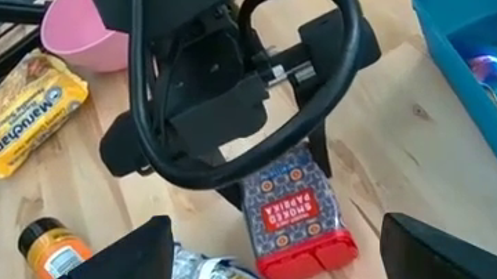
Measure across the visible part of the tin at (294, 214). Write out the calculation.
Actual span ~ 6.5 cm
Edges: (248, 234), (336, 197)
Apparent span = sqrt((336 - 248)**2 + (234 - 197)**2) = 95 px
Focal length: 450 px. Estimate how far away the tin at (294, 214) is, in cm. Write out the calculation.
Depth = focal length * actual span / apparent span = 450 * 6.5 / 95 = 30.8 cm
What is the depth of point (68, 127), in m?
0.52
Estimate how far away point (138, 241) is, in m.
0.09
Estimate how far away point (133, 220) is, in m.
0.42
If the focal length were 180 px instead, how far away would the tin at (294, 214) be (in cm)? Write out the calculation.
Depth = focal length * actual span / apparent span = 180 * 6.5 / 95 = 12.3 cm
